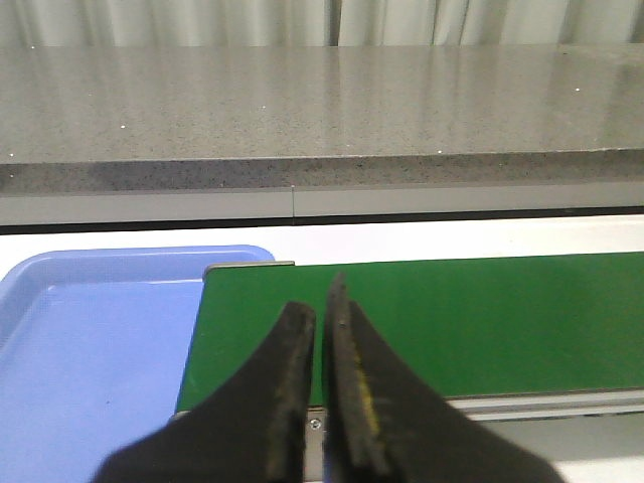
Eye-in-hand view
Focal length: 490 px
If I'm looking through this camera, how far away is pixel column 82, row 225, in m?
It's about 0.611 metres away.
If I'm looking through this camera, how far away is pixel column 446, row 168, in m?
It's about 0.589 metres away.
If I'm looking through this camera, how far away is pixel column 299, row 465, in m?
It's about 0.080 metres away.
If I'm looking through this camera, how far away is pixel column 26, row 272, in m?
It's about 0.493 metres away.
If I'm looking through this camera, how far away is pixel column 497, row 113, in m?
It's about 0.706 metres away.
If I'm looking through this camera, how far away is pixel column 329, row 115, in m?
It's about 0.706 metres away.
